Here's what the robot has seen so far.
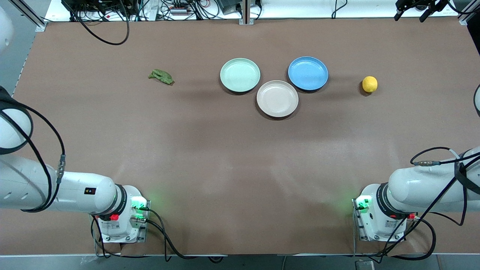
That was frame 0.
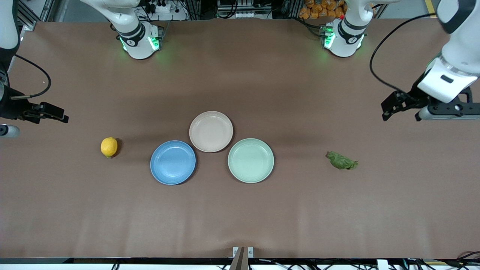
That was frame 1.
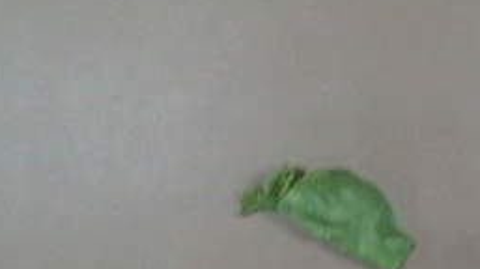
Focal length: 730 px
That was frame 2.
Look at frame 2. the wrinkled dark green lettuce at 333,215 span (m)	0.126
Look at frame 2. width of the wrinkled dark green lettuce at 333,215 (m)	0.059
